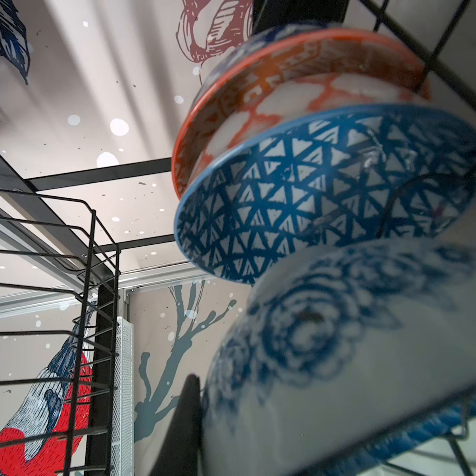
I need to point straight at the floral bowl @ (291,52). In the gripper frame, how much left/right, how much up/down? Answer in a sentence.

The gripper should go 1.1 in right and 3.9 in up.

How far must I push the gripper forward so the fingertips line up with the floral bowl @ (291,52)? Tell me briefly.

The floral bowl @ (291,52): 1.6 in.

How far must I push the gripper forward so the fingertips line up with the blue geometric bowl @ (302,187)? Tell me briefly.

The blue geometric bowl @ (302,187): 3.5 in.

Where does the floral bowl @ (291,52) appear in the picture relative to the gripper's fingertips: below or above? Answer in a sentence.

In the picture, the floral bowl @ (291,52) is above the gripper's fingertips.

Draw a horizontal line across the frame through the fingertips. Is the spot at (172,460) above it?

No.

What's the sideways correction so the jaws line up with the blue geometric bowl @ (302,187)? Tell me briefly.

Best guess: 2.2 in right.

